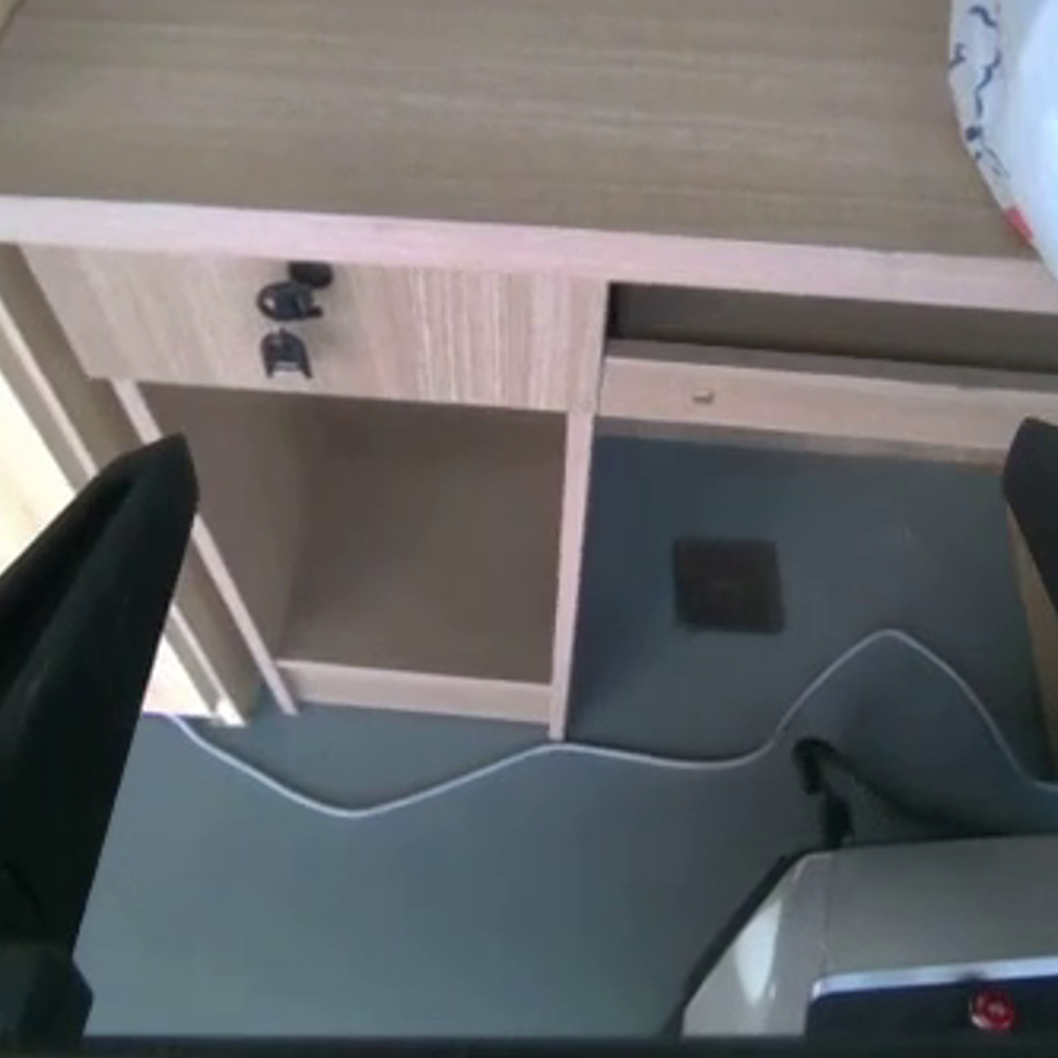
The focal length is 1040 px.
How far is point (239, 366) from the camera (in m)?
0.541
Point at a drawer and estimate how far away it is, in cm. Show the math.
Pixel: (424, 335)
Endpoints: (58, 313), (603, 347)
Size in the image = √((603 − 58)² + (347 − 313)²) = 546 px
Physical size ≈ 27.3 cm
Distance from the camera = focal length × physical size / size in the image = 1040 × 27.3 / 546 = 52.0 cm
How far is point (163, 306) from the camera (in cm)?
51.1
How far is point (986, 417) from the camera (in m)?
0.526
